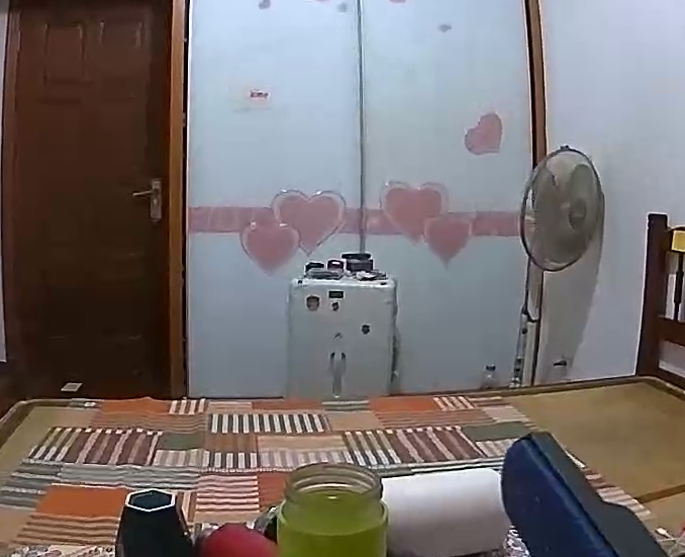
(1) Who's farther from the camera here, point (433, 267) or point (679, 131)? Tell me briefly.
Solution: Probably point (433, 267).
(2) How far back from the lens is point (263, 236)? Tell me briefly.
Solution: 2.40 m, roughly.
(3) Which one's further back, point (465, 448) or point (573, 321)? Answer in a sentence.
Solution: That's point (573, 321).
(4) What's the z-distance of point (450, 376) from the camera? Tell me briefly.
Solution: About 2.59 m from the camera.
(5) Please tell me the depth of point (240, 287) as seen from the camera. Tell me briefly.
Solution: 2.40 m from the camera.
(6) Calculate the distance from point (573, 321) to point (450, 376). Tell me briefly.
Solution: Roughly 0.57 m.
